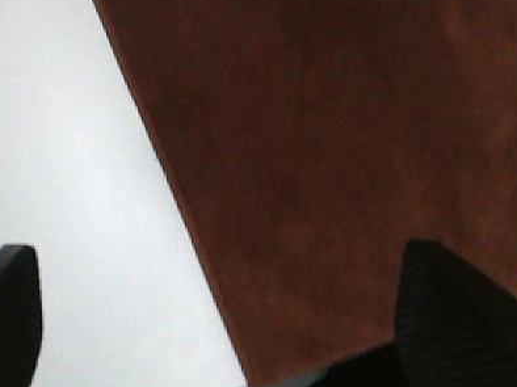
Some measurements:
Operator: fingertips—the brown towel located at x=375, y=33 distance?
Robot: about 19.3 cm
